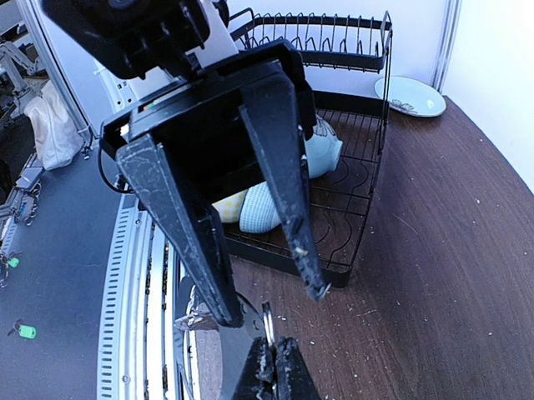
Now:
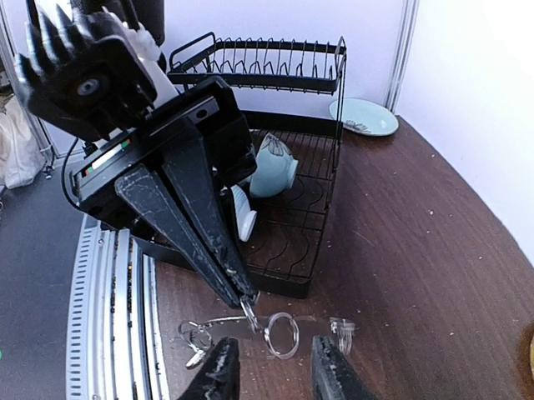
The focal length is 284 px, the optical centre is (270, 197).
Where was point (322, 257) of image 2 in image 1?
[364, 244]
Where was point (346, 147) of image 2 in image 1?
[392, 127]
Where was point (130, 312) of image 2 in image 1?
[165, 294]
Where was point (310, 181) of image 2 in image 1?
[355, 163]
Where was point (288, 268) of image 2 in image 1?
[329, 255]
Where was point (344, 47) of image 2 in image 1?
[389, 23]
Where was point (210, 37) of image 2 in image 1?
[248, 13]
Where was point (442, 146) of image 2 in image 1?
[491, 130]
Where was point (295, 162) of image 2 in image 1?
[340, 142]
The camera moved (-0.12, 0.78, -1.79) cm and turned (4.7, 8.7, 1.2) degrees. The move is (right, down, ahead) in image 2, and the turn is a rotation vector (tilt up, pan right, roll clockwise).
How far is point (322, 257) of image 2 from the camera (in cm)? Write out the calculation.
In image 1: (364, 244)
Lens distortion: small
With the camera's turn undone = (364, 244) rotated by (-4.7, -8.7, -1.2) degrees = (320, 265)
Disparity in y = 265 - 257 = 8 px, too small to triangulate
Depth by eye ≈ 43.9 cm
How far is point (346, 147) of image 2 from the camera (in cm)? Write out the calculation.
In image 1: (392, 127)
Lens distortion: too large to triangulate
Depth by eye ≈ 64.9 cm
